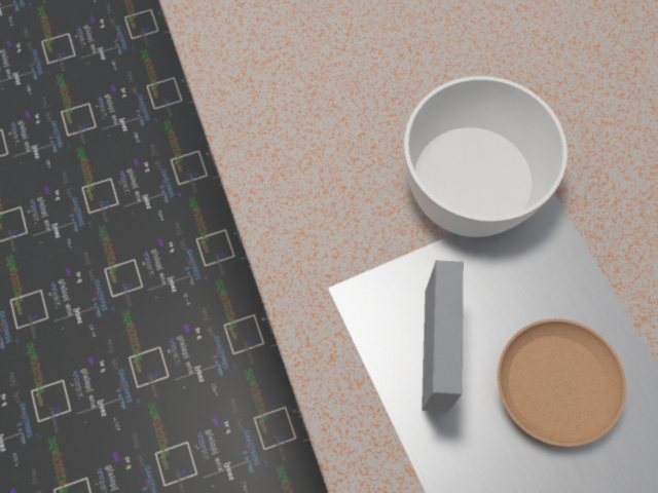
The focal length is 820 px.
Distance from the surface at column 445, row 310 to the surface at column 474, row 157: 24 cm
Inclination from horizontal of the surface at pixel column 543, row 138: 81°
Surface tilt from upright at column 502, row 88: 4°
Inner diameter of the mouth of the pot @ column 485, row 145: 16 cm
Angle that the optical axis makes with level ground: 69°
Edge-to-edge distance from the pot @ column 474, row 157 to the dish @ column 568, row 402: 10 cm
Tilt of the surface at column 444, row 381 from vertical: 90°
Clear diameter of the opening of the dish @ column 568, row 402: 13 cm
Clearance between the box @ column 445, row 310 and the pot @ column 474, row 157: 5 cm
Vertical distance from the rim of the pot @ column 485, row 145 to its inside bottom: 8 cm
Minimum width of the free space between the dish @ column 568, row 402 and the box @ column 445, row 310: 5 cm
